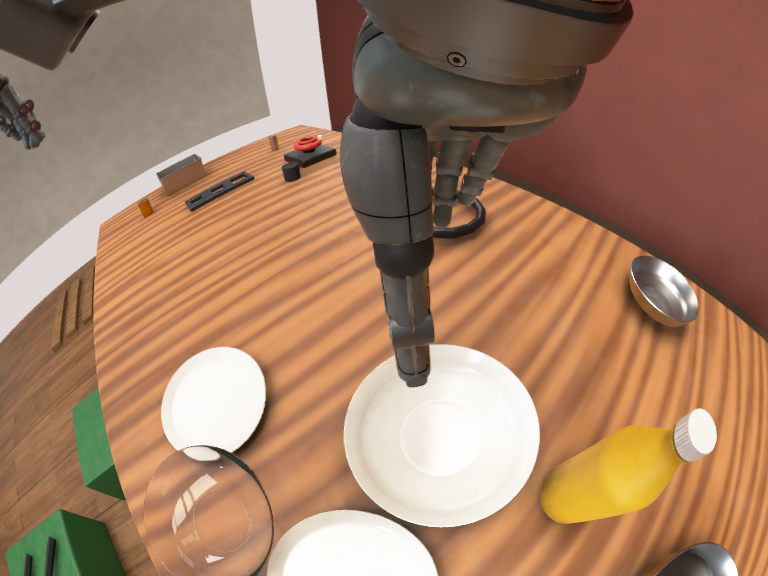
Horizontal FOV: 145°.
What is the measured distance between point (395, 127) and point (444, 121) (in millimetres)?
23

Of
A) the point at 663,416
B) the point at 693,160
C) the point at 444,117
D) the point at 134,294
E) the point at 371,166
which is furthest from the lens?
the point at 693,160

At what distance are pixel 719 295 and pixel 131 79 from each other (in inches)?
324.30

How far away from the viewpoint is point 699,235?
4.464ft

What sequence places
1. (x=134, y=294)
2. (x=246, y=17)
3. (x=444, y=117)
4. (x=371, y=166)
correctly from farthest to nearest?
1. (x=246, y=17)
2. (x=134, y=294)
3. (x=371, y=166)
4. (x=444, y=117)

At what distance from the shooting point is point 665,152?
131.7 centimetres

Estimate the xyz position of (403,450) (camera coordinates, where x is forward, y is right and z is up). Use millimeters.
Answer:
(320, 23, -189)

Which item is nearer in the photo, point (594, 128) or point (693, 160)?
point (693, 160)

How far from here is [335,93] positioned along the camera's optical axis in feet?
11.332

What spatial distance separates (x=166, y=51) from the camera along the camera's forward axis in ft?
10.741

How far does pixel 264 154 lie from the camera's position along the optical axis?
42.22 inches

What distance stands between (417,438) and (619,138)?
2426 mm

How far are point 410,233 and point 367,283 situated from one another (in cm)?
41.6

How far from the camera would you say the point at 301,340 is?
1.468 feet

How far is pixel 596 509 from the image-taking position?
0.548 feet

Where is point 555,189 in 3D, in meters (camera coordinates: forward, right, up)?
(2.216, 1.462, 0.840)

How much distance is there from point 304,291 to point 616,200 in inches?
96.91

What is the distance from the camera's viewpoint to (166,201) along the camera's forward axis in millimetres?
886

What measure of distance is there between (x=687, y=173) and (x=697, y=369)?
203.5 cm

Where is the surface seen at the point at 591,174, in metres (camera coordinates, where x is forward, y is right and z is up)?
(1.890, 1.634, 0.894)

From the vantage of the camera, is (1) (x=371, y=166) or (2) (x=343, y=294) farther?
(2) (x=343, y=294)

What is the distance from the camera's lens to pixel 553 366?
0.386 metres

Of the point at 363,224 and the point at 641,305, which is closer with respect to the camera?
the point at 363,224
